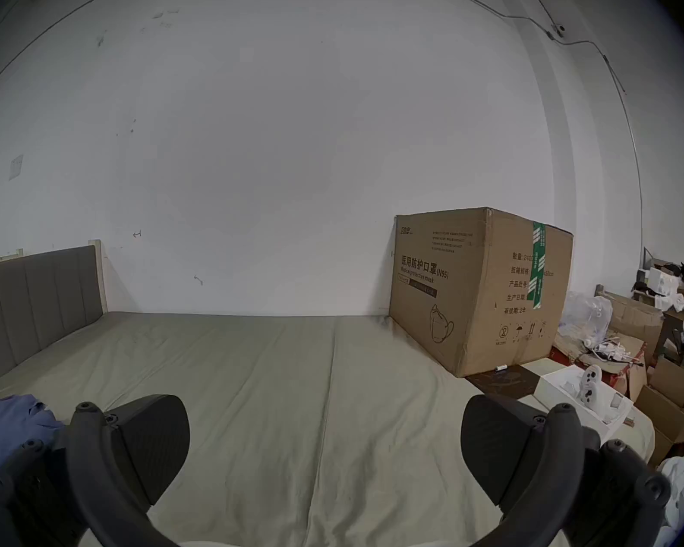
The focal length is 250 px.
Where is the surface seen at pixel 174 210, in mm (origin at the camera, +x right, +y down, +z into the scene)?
(-754, -296, 920)

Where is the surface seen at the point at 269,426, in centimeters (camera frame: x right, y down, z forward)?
(-14.2, 30.7, 41.4)

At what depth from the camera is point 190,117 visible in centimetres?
85.5

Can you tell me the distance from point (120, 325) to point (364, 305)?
1.148 meters

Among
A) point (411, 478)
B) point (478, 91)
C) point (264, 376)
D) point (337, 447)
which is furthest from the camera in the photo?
point (478, 91)

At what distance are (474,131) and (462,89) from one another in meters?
0.271

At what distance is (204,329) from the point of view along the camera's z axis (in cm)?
84.1

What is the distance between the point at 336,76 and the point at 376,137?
383 millimetres

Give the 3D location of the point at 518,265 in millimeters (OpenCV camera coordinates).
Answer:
(527, -27, 615)

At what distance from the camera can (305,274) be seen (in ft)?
3.632

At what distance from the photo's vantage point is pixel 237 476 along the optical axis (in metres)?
0.280

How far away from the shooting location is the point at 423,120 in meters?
1.087

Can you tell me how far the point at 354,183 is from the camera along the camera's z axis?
3.563ft

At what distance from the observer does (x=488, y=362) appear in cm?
65.8

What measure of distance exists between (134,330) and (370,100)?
1.485 m

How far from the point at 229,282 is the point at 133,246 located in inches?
21.08

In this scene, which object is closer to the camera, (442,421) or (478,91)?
(442,421)

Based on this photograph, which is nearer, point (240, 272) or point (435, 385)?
point (435, 385)

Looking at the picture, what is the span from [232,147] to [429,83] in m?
1.095

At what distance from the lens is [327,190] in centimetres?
106.6

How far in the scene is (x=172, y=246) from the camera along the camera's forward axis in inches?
37.15

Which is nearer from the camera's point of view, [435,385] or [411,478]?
[411,478]

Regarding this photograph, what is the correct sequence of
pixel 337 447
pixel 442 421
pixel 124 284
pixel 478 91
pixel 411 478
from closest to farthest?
pixel 411 478
pixel 337 447
pixel 442 421
pixel 124 284
pixel 478 91
